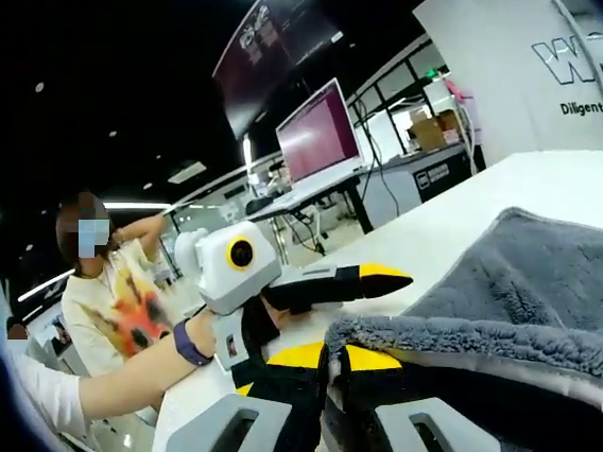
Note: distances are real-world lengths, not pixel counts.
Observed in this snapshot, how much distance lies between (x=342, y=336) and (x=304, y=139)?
0.626m

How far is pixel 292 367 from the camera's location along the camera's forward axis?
79mm

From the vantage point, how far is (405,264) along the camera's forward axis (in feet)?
0.871

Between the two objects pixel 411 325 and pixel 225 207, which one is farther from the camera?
pixel 225 207

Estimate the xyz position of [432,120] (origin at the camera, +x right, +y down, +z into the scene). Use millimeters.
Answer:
(1620, -1404, 2323)

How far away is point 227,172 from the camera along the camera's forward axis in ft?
17.221

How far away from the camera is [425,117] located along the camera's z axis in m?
2.937

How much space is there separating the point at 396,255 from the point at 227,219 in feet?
17.905

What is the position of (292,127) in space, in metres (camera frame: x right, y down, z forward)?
(-0.036, -0.319, 0.687)

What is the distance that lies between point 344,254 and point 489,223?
25.6 cm

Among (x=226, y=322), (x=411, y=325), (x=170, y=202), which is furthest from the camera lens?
(x=170, y=202)

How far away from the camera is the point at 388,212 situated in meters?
2.161

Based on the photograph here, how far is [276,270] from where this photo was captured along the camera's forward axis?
0.218 m

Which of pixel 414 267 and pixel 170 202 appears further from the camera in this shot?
pixel 170 202

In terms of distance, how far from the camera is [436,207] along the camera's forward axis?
416 mm

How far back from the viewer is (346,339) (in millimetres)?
110

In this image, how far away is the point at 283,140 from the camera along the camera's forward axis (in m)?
0.747

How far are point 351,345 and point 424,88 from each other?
12.537 ft

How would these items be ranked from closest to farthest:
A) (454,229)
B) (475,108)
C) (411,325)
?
(411,325), (454,229), (475,108)

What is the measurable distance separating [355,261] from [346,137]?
12.47 inches

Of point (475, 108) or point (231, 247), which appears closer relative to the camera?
point (231, 247)

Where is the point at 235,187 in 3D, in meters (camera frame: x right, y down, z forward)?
(-1.632, -0.956, 5.340)

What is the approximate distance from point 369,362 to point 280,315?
0.612 ft
